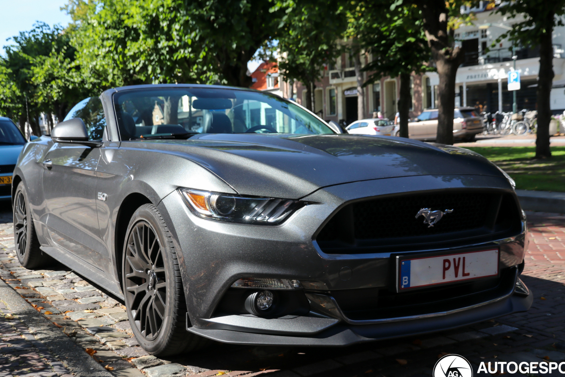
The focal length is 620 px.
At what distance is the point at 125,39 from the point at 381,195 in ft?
74.1

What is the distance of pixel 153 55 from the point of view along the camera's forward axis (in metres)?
20.7

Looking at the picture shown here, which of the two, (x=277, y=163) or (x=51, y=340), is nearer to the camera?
(x=277, y=163)

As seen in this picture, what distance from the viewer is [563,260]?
5674 millimetres

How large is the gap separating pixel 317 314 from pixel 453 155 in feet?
4.07

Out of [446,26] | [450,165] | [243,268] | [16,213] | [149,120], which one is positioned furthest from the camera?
[446,26]

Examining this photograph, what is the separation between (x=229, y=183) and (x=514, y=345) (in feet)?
6.02

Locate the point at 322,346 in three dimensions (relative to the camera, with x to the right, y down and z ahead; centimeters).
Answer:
(17, 66, 259)

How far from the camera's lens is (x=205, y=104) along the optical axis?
4.23m

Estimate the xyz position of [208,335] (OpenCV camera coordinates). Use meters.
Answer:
(-0.33, 0.65, 2.71)

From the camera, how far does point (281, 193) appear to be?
269cm

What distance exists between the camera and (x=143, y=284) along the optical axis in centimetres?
325

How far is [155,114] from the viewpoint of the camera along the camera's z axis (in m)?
4.09

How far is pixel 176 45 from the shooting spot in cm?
1816

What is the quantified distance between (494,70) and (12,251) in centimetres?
4067

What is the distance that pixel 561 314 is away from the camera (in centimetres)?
394

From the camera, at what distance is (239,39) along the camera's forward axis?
1451cm

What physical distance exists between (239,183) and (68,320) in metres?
1.97

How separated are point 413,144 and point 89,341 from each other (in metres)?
2.19

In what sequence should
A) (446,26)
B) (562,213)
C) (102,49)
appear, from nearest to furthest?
(562,213) < (446,26) < (102,49)

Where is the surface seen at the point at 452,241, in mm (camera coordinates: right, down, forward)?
(795, 246, 2892)

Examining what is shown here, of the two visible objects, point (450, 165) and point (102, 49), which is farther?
point (102, 49)

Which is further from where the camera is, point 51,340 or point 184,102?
point 184,102
